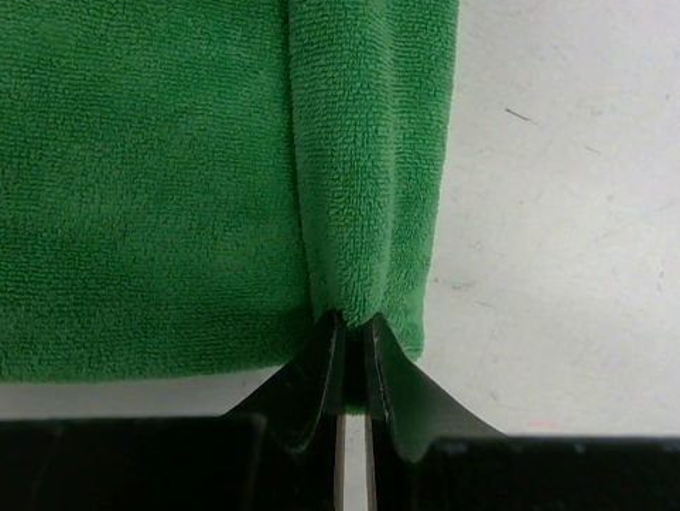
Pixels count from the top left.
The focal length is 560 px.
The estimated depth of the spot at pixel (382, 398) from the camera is 8.9 centimetres.
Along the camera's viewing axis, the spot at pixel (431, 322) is 18.5 centimetres out.
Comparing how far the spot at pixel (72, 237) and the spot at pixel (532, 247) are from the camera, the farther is the spot at pixel (532, 247).
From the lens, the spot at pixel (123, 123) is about 13.7 centimetres away.
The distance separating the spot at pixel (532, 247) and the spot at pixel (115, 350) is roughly 13.7 centimetres.
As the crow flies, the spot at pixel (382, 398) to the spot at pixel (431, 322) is 9.9 centimetres.
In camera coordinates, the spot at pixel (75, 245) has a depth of 13.6 centimetres.
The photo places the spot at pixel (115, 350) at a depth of 14.1 centimetres.
